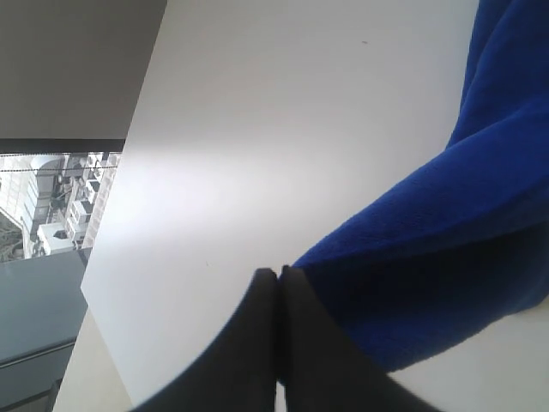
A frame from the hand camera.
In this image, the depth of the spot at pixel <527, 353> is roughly 12.0 inches.
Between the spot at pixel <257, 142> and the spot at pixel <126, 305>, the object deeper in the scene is the spot at pixel <126, 305>.
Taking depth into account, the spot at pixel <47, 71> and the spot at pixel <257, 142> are 26.8 inches apart.
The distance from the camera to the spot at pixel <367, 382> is 2.6 inches.
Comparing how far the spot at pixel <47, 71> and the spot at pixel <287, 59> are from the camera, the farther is the spot at pixel <47, 71>.
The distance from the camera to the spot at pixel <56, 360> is 92.9 inches.
